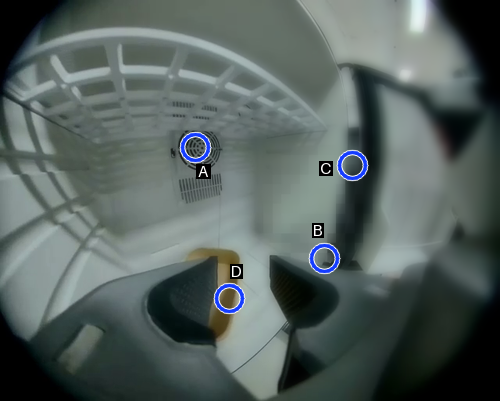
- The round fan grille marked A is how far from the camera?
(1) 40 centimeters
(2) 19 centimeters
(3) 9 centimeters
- 2
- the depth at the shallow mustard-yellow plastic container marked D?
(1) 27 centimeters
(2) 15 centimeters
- 2
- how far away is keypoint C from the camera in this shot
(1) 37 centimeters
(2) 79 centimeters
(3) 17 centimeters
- 3
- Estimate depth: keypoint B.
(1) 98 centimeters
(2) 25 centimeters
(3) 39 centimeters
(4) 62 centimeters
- 2
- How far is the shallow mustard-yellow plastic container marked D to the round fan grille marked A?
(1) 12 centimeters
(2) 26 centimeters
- 2
